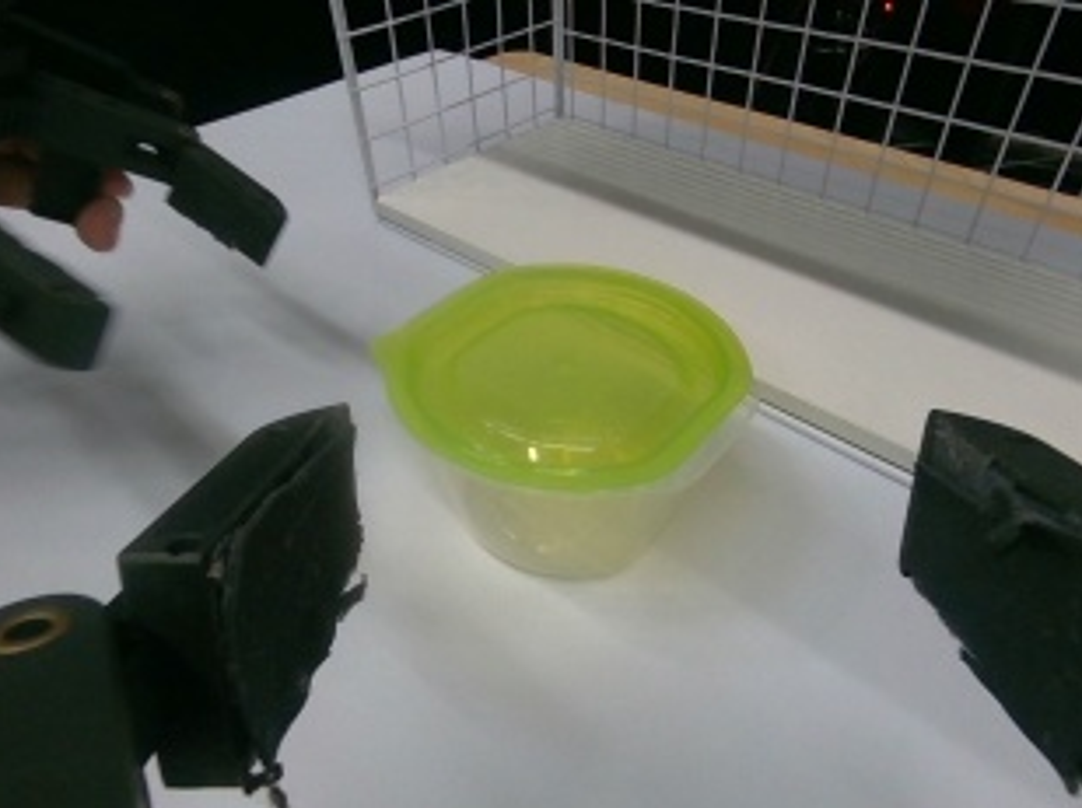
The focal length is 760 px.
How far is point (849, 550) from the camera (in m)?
0.250
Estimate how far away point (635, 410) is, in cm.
22.0
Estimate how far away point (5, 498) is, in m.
0.274
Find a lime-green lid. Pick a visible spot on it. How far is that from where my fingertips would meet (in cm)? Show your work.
Where the fingertips would meet: pixel (615, 463), depth ~ 11.2 cm
Lime-green lid: pixel (569, 376), depth ~ 23.6 cm
Ahead = object depth - fingertip depth = 23.6 - 11.2 = 12.4 cm
Right of the fingertips ~ -0.5 cm
Down from the fingertips ~ -2.0 cm
Straight-line distance = sqrt(ahead**2 + right**2 + down**2) = sqrt(12.4**2 + (-0.5)**2 + (-2.0)**2) = 12.6 cm
